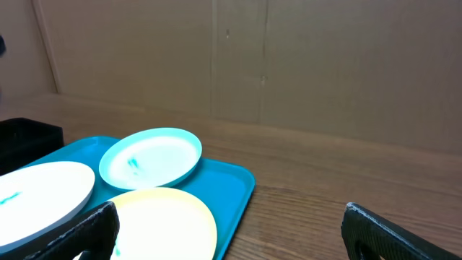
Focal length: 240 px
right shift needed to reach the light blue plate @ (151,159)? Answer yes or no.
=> no
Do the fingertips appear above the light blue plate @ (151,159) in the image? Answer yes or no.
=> No.
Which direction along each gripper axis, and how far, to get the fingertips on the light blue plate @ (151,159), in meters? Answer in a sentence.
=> The hand-frame displacement from the fingertips to the light blue plate @ (151,159) is 0.154 m left, 0.176 m down and 0.321 m forward.
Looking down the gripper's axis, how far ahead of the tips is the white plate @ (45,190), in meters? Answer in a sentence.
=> The gripper's remaining advance to be level with the white plate @ (45,190) is 0.238 m.
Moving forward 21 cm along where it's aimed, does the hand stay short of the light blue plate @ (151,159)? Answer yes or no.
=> yes
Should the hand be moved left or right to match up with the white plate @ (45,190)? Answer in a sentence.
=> Horizontally, the white plate @ (45,190) is offset from the gripper to the left.
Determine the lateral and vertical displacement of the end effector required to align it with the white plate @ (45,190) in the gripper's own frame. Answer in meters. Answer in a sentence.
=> To line the gripper up with the white plate @ (45,190) in its own frame, it should move 0.310 m left and 0.185 m down.
